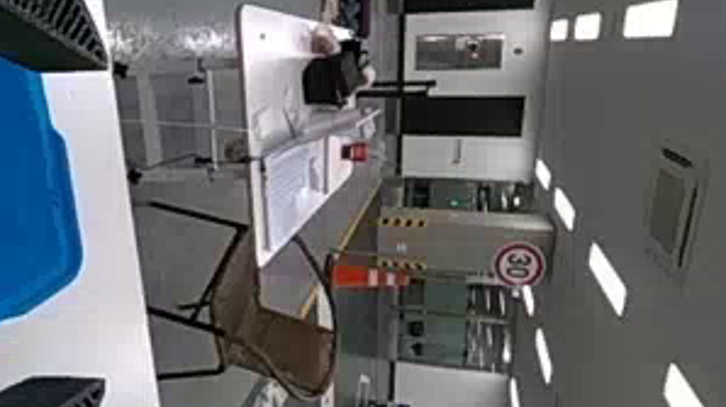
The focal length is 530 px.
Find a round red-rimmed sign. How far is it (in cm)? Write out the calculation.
Location: (520, 264)
Edges: (495, 264), (544, 264)
Span in pixels = 544 - 495 = 49 px
Real span ≈ 42.6 cm
Depth = focal length × real span / span in pixels = 530 × 42.6 / 49 = 460.8 cm
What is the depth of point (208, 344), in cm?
272.5
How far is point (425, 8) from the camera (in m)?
8.827
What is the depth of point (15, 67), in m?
0.389
